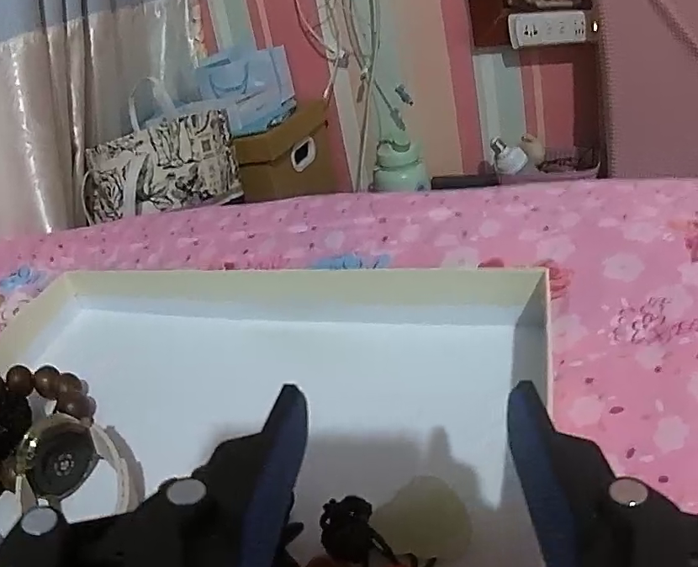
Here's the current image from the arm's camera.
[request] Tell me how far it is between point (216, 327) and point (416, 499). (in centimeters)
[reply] 17.2 centimeters
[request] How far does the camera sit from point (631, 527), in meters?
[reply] 0.064 meters
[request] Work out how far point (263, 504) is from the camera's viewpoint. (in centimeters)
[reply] 8.4 centimeters
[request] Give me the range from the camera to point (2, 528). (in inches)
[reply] 7.8 inches
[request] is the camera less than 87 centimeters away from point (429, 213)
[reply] yes
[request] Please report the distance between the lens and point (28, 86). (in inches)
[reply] 21.5 inches
